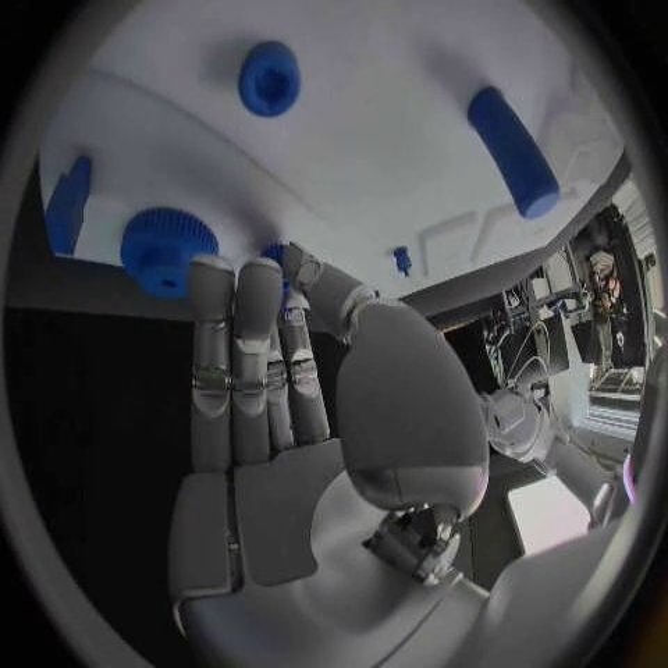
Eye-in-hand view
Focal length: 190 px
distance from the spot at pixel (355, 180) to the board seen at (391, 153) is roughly 0.020 m
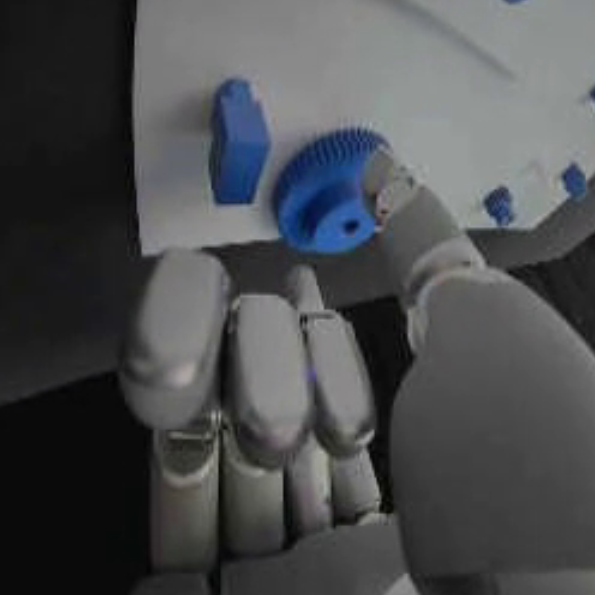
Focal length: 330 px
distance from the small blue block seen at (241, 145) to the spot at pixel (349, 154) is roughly 0.054 m
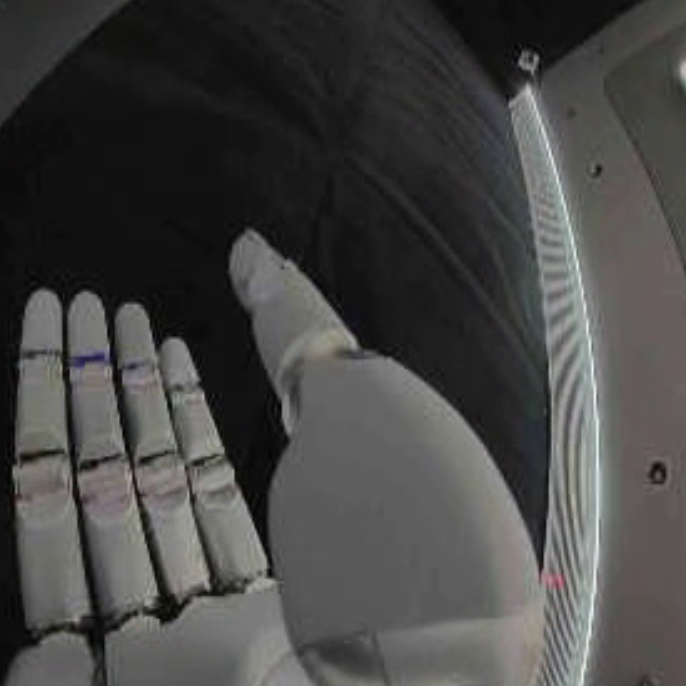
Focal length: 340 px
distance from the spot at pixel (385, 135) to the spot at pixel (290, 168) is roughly 0.462 m
